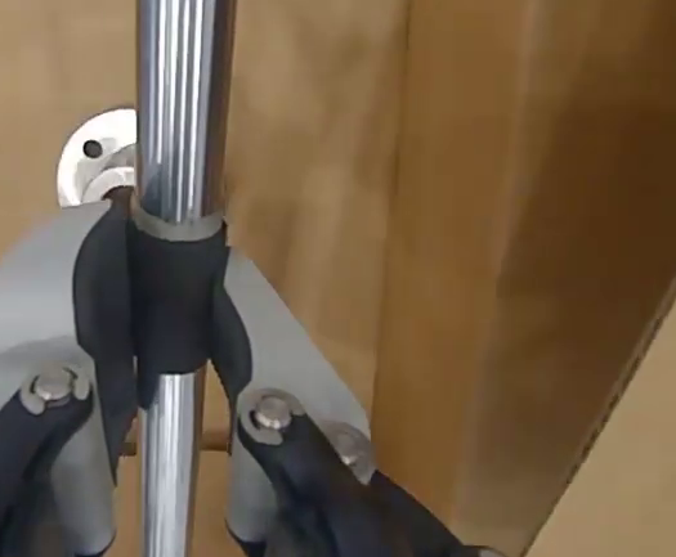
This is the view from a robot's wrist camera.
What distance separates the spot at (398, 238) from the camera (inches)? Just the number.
8.4
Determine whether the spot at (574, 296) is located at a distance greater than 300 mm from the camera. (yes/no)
No
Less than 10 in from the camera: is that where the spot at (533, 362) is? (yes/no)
Yes
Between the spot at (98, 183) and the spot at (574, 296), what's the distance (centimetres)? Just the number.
13.9
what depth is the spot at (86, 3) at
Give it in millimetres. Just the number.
174
